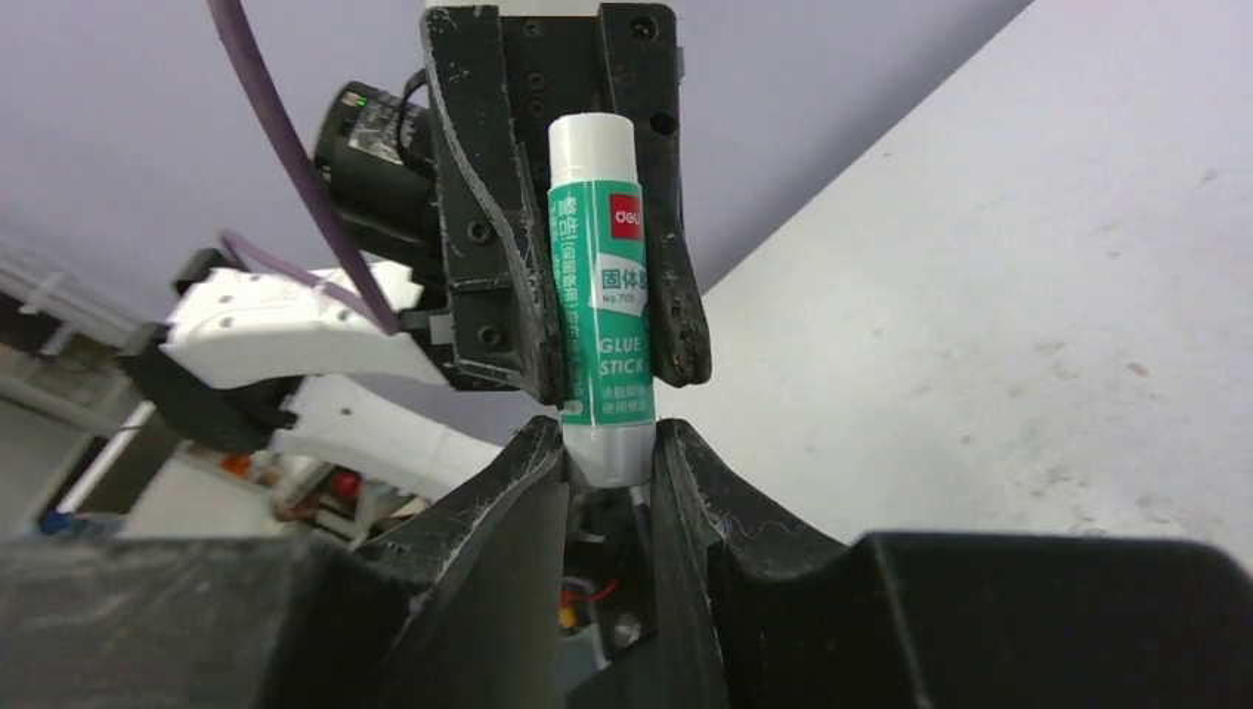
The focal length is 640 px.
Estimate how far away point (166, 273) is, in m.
0.68
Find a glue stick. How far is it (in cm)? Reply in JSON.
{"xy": [593, 195], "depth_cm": 12.3}
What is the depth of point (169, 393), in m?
0.42
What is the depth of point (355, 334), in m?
0.36
